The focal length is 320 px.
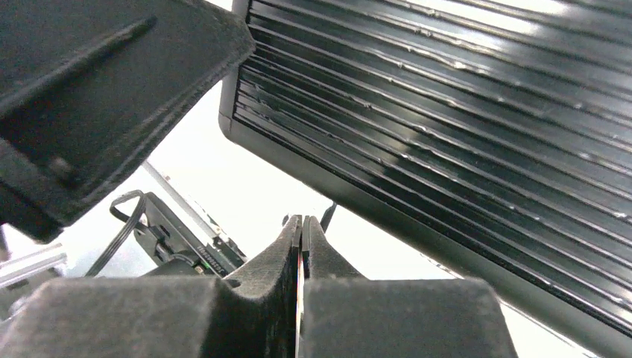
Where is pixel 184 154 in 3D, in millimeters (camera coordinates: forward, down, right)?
(270, -22, -112)

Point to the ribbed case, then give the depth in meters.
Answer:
(447,112), 0.091 meters

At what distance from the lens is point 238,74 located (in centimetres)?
12.9

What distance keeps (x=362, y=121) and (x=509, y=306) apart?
0.245 ft

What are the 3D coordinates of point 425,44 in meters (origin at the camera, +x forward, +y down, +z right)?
(0.090, -0.038, 0.030)

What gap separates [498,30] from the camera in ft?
0.26

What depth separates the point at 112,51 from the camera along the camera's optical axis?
0.260ft

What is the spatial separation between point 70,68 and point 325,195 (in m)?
0.09

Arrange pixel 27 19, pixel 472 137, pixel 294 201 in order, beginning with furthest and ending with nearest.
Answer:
1. pixel 294 201
2. pixel 472 137
3. pixel 27 19

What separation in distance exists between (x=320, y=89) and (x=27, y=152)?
8.0cm

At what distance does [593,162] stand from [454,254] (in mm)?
45

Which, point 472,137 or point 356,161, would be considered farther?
point 356,161

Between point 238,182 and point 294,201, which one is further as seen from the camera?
point 238,182

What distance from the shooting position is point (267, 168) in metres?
0.22

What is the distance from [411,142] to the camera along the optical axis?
100 millimetres

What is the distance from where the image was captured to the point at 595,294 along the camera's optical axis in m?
0.09

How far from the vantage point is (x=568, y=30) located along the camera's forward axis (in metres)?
0.07

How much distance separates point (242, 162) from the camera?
9.22 inches
